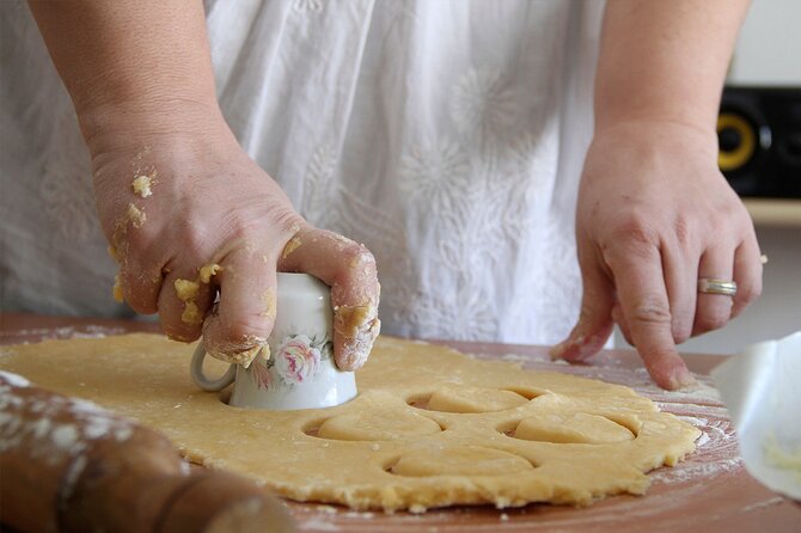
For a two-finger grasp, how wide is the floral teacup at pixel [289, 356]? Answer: 69 mm.
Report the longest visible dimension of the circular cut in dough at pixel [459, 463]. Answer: 60 mm.
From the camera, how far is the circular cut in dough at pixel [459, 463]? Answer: 632 mm.
